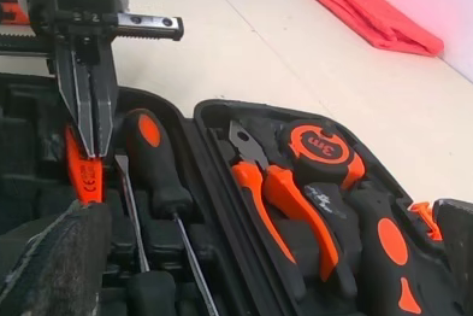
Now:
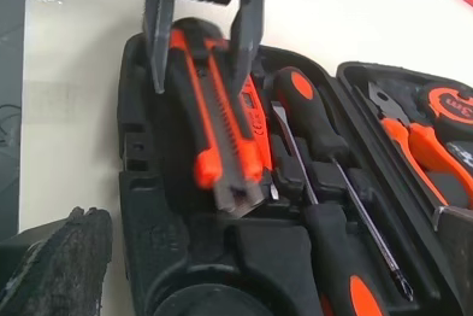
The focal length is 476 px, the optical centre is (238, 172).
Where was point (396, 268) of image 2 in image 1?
out of view
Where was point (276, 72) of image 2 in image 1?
[123, 116]
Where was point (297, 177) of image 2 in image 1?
[127, 241]
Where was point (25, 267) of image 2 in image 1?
on the gripper
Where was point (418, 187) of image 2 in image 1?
[261, 243]
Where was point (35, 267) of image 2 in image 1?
on the gripper
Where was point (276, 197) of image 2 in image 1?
hidden
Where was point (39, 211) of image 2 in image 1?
out of view
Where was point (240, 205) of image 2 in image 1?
hidden
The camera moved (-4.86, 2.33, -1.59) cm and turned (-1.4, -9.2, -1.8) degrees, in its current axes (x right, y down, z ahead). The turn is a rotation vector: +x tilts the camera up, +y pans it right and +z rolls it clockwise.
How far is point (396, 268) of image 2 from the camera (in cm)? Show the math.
Same point in image 1: out of view, so can't triangulate
Estimated depth ~ 22.3 cm
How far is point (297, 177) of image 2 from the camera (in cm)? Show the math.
Same point in image 1: (127, 241)
Lens distortion: small
Without the rotation = (127, 241) rotated by (1.4, 9.2, 1.8) degrees = (204, 225)
Disparity in x = 204 - 297 = -93 px
Pixels from centre = 204 - 238 = -34 px
Depth = (focal length * move right - pixels from centre * move ahead) / disparity = (476 * (-4.86) - (-34) * (-1.59)) / (-93) = (-2313.36 - 54.06) / (-93) = -2367.42 / (-93) = 25.5 cm
